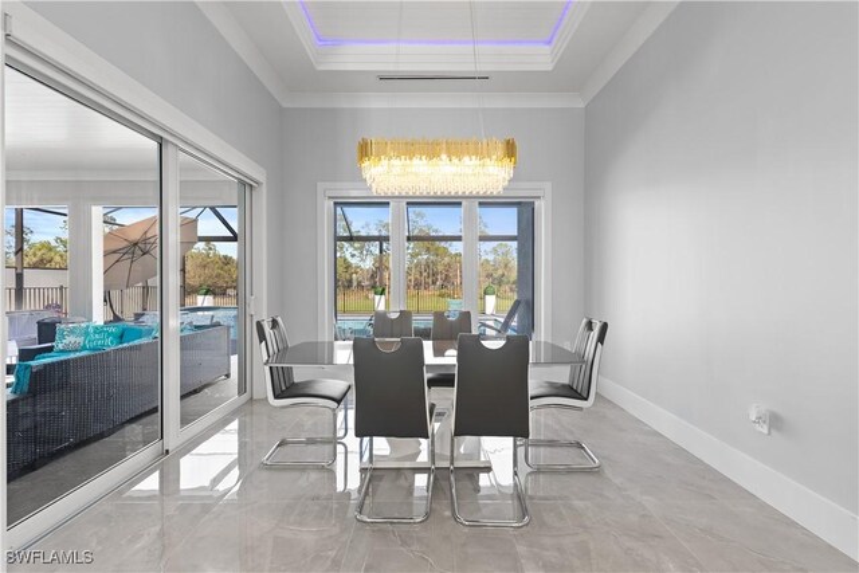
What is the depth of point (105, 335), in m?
2.554
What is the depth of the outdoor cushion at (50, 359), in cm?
204.5
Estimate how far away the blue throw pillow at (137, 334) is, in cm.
281.1
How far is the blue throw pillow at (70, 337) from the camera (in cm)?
234.5
